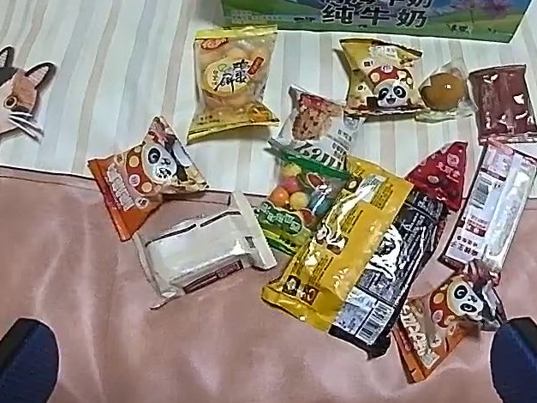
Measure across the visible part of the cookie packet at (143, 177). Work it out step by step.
True span ≈ 9.0 cm
Edge pixels: (104, 203), (186, 150)
Apparent span = √((186 - 104)² + (203 - 150)²) = 98 px
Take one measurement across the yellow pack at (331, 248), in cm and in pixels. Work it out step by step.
True span ≈ 15.3 cm
Edge pixels: (293, 314), (379, 166)
Apparent span = √((379 - 293)² + (314 - 166)²) = 171 px
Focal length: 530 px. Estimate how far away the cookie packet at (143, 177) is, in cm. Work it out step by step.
Depth = focal length × true span / apparent span = 530 × 9.0 / 98 = 48.7 cm
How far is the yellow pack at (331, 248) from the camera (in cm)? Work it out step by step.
Depth = focal length × true span / apparent span = 530 × 15.3 / 171 = 47.4 cm
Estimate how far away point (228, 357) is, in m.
0.42
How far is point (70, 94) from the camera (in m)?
0.51
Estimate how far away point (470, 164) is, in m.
0.48
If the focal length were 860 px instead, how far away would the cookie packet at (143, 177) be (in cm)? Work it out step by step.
Depth = focal length × true span / apparent span = 860 × 9.0 / 98 = 79.0 cm
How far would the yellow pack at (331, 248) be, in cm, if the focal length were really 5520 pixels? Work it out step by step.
Depth = focal length × true span / apparent span = 5520 × 15.3 / 171 = 493.9 cm
